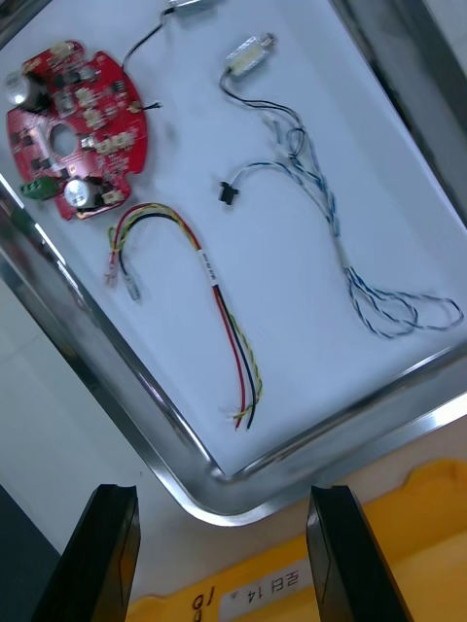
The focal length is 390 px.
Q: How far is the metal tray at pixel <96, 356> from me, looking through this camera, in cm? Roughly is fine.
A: about 24 cm
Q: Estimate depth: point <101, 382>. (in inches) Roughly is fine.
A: about 9 in
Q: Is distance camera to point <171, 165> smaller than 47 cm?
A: yes
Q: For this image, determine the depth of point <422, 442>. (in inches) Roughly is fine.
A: about 10 in
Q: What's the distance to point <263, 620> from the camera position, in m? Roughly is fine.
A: about 0.22 m
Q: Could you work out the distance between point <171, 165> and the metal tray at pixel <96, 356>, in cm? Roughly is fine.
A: about 12 cm
